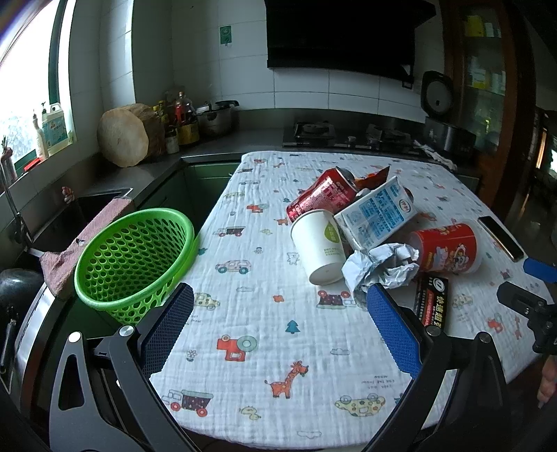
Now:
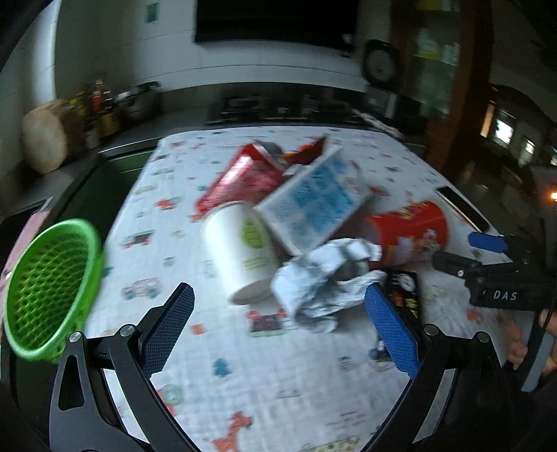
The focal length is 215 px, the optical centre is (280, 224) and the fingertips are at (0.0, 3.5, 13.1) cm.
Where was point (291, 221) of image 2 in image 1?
[358, 226]
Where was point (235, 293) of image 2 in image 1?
[315, 271]
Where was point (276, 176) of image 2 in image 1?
[349, 195]
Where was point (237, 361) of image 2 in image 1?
[305, 323]
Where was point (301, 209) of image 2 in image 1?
[367, 218]
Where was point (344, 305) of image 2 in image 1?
[389, 285]
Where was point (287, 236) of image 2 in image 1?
[355, 236]
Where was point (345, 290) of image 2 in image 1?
[391, 275]
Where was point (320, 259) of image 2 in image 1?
[376, 253]
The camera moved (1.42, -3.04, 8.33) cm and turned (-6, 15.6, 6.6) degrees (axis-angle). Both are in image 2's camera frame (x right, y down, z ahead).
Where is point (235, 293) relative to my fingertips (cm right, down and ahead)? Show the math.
Same point in image 1: (315, 271)
Lens distortion: too large to triangulate
Estimated depth ≈ 17.0 cm
Right of the camera ≈ -3.8 cm
Down from the camera ≈ 5.8 cm
Offset = (right, down, depth) - fingertips = (-3.8, 5.8, 17.0) - (0.0, 3.5, 13.1) = (-3.8, 2.3, 3.9) cm
Would the fingertips close on that exact spot? no
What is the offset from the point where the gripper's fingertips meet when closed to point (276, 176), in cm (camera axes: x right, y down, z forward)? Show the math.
Same point in image 1: (349, 195)
Lens distortion: small
With the camera's turn undone = (349, 195) rotated by (6, -15.6, -6.6) degrees = (284, 169)
Disparity in x = 284 - 276 = 8 px, too small to triangulate
Estimated depth ≈ 22.0 cm
Right of the camera = (x - centre x) * depth / focal length = (276 - 280) * 22.0 / 215 = -0.4 cm
Down from the camera = (y - centre y) * depth / focal length = (176 - 224) * 22.0 / 215 = -4.9 cm
Offset = (right, down, depth) - fingertips = (-0.4, -4.9, 22.0) - (0.0, 3.5, 13.1) = (-0.4, -8.4, 8.9) cm
Would the fingertips close on that exact spot? no
